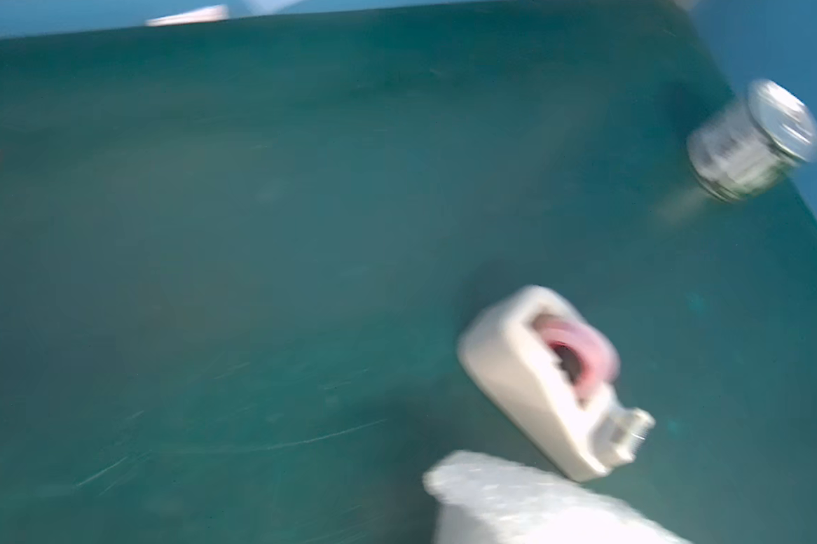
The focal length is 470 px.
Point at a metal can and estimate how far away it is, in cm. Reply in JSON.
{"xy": [755, 143], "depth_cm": 40.0}
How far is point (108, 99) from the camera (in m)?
0.289
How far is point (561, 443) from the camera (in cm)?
29.3
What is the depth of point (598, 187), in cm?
39.5
